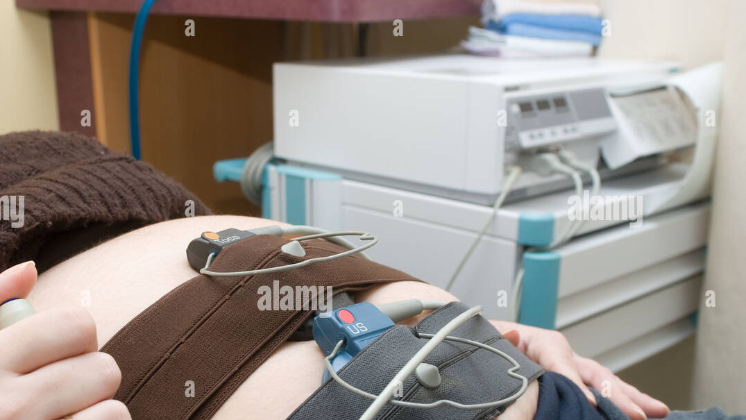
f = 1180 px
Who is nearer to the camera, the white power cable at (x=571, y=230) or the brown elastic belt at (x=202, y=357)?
brown elastic belt

